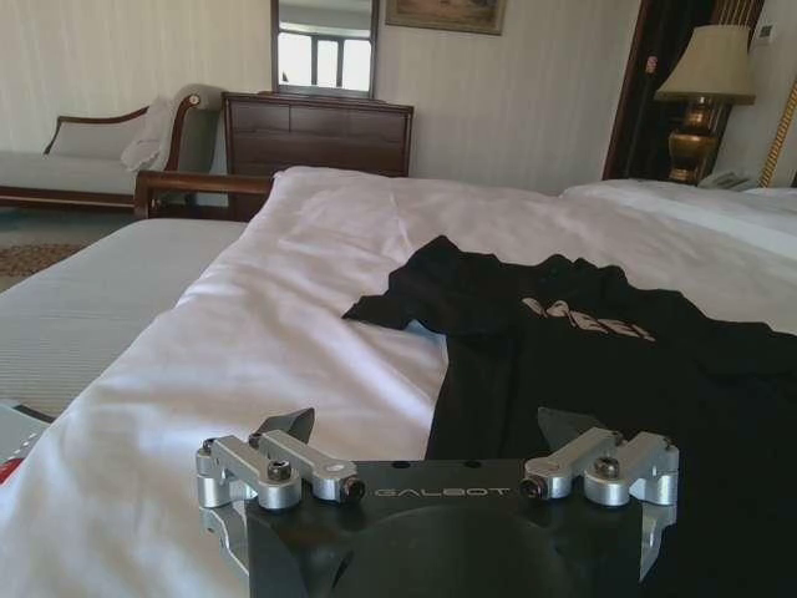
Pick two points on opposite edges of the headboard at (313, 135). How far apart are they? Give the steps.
Actual span ≈ 111.3 cm
Endpoints: (227, 135), (410, 135)
Span in pixels = 410 - 227 = 183 px
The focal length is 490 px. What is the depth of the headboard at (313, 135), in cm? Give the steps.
Depth = focal length · actual span / span in pixels = 490 · 111.3 / 183 = 298.0 cm
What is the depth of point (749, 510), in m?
0.315
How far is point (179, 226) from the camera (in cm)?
151.1
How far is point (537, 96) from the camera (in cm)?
348.3
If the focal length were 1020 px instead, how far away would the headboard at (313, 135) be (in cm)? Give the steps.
Depth = focal length · actual span / span in pixels = 1020 · 111.3 / 183 = 620.4 cm
